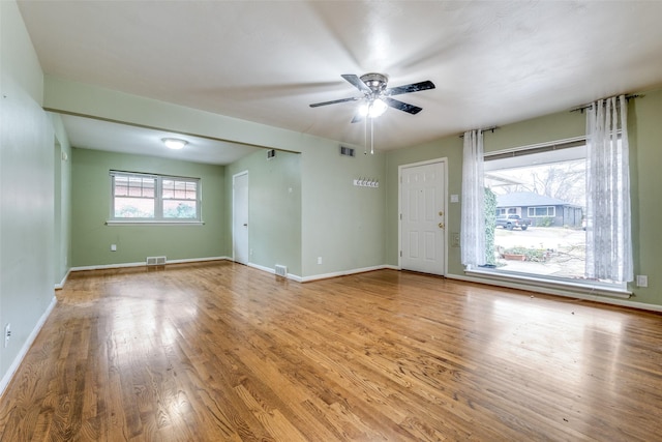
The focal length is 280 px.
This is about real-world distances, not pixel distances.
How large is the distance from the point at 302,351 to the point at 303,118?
10.1ft

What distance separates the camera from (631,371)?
1.96 m

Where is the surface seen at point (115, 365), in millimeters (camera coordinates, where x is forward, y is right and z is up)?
(2047, -1573, -1057)

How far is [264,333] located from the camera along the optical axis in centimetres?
264

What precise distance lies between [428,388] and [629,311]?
318 cm

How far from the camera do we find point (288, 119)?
4078 millimetres

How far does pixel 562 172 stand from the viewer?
398 centimetres

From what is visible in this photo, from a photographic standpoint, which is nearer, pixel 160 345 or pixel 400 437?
pixel 400 437

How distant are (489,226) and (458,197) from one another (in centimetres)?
69

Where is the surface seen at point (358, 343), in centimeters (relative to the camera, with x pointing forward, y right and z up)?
(244, 24, -106)

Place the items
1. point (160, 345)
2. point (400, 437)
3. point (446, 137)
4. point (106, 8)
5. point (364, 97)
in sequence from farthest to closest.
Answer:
1. point (446, 137)
2. point (364, 97)
3. point (160, 345)
4. point (106, 8)
5. point (400, 437)

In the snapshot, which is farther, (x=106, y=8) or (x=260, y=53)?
(x=260, y=53)

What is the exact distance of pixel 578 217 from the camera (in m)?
3.81

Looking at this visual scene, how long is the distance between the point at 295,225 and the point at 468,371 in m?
3.47

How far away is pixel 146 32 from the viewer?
2178 millimetres

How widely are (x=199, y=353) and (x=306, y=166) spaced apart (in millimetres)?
3343

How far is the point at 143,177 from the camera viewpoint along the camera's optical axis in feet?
21.4

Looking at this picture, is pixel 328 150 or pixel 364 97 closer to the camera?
pixel 364 97

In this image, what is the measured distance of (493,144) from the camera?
14.7ft

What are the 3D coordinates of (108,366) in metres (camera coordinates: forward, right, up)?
(2.03, -1.62, -1.06)

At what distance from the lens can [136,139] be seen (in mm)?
5125

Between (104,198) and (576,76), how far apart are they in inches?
317

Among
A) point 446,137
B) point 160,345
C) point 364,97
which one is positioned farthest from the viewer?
point 446,137
